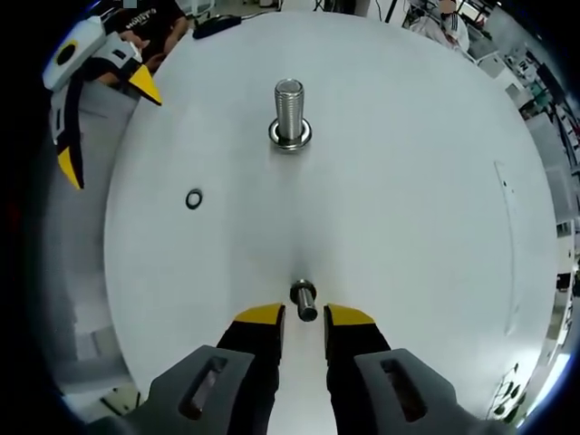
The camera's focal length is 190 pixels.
Is the small bolt at (303, 299) out past 0.17 m from the camera? Answer yes or no. Answer: No.
From the camera, how far is the large bolt at (290, 106)? Round it. Answer: 0.11 m.
Are the camera and pixel (199, 122) separated by more than 0.4 m? Answer yes or no. Answer: No.
Let me know the depth of pixel (176, 229). Round it. Answer: 0.15 m.
